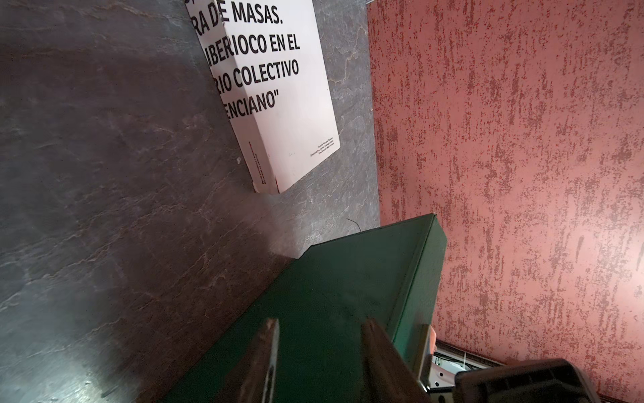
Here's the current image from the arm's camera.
I need to know if the spot at pixel x=437, y=98 is closer than 40 centimetres to the camera. Yes or no?
Answer: no
Give me the depth of the spot at pixel x=541, y=104. [centimetres] Roughly is fine. Just the number.
Answer: 48
i need the depth for the spot at pixel x=516, y=134
[centimetres] Roughly is fine. Just the number.
Answer: 52
I wonder if the spot at pixel x=248, y=124 is further away from the camera than the spot at pixel x=372, y=119. Yes or no?
Answer: no
Camera-to-spot at pixel x=440, y=46 range? [centimetres] Roughly is fine. Just the number.
Answer: 54
Is it more than 9 centimetres from the camera to the spot at pixel x=71, y=168? Yes or no?
Answer: yes
